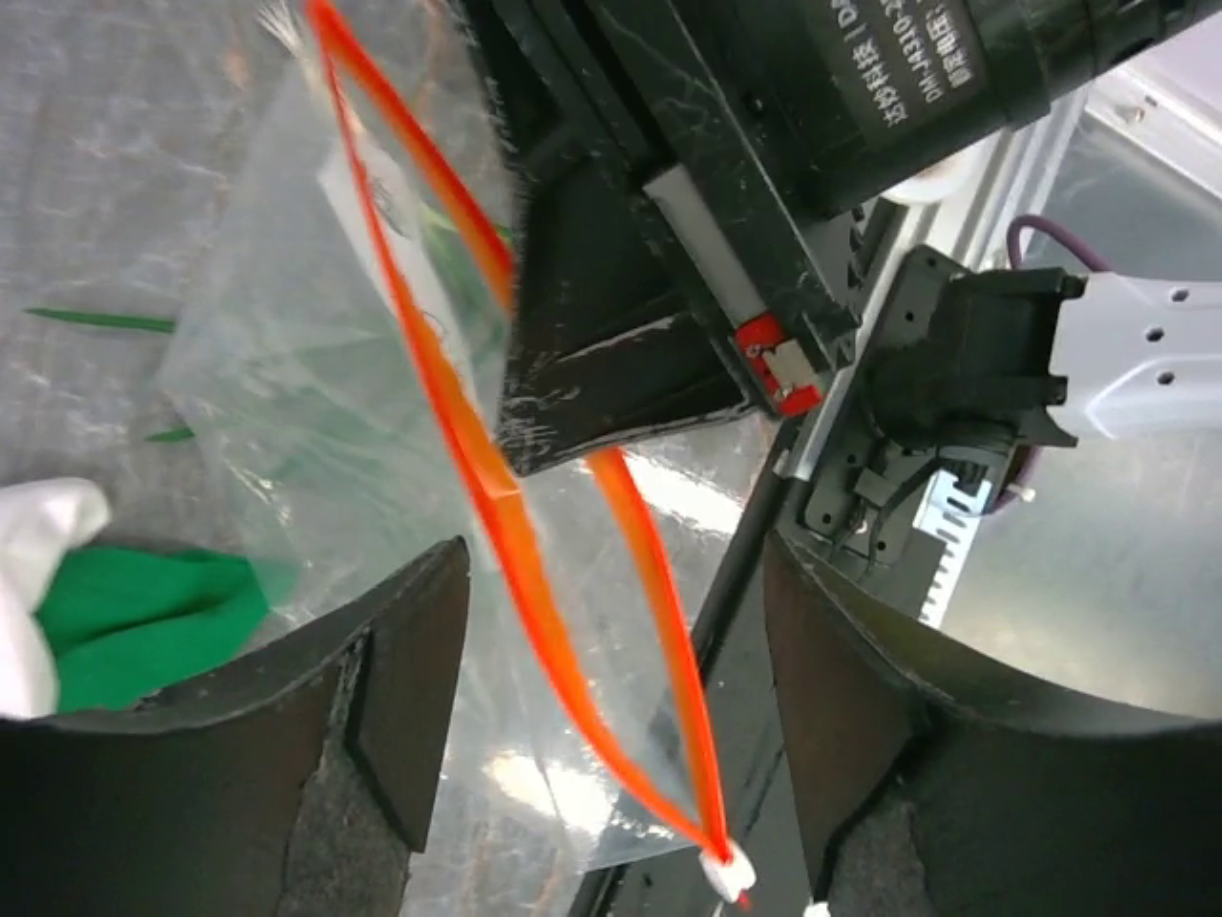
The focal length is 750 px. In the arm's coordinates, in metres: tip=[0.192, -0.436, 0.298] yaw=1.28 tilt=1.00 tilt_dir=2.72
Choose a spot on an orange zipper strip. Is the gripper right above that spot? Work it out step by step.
Orange zipper strip: pixel (489, 482)
Going straight down, the gripper lands at: (524, 549)
Error right in the picture ~ -0.024 m
Error up in the picture ~ 0.017 m
Picture right, in the arm's axes = (cos(yaw), sin(yaw)) = (cos(1.28), sin(1.28)) = (0.287, 0.958)
Picture up, in the arm's axes = (-sin(yaw), cos(yaw)) = (-0.958, 0.287)
Move = error right * picture right + error up * picture up = -0.024 * (0.287, 0.958) + 0.017 * (-0.958, 0.287) = (-0.023, -0.018) m
Target = tip + move = (0.192, -0.436) + (-0.023, -0.018) = (0.169, -0.454) m
Distance to move = sqrt((-0.023)**2 + (-0.018)**2) = 0.029 m
Lined up (within 0.02 m)? 0.029 >= 0.02, so no
